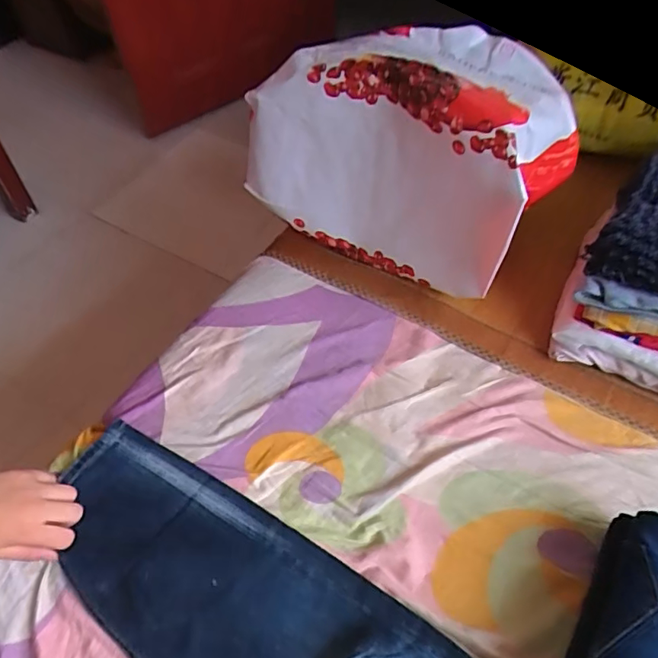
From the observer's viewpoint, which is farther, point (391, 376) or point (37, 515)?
point (391, 376)

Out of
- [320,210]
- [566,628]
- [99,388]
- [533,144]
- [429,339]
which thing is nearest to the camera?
[566,628]

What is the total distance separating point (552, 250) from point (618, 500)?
1.251ft

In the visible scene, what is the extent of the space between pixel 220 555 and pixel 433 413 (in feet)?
0.966

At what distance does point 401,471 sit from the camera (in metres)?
0.599

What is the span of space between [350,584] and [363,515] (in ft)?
0.238

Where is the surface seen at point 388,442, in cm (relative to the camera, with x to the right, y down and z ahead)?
(7.2, 13.5, 62.2)

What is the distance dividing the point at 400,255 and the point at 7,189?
149.9 cm

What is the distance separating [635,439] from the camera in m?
0.617

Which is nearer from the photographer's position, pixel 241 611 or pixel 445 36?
pixel 241 611

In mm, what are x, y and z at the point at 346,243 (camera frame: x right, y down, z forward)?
(26, -126, 763)

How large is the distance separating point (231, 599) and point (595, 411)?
1.545ft

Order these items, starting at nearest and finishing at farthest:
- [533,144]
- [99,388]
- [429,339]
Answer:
[533,144] < [429,339] < [99,388]

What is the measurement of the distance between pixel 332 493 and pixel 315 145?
1.488 feet

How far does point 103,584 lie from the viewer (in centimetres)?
51.9

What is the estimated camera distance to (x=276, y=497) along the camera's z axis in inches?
22.96

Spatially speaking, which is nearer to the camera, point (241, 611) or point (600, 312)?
point (241, 611)

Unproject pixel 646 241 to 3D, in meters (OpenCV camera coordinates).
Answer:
(0.350, -0.097, 0.573)

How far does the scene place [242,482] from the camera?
0.588 metres

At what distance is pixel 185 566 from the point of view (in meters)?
0.528

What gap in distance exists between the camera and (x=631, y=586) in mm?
470

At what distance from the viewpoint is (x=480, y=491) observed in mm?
582

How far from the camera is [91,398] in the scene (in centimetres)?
145.7
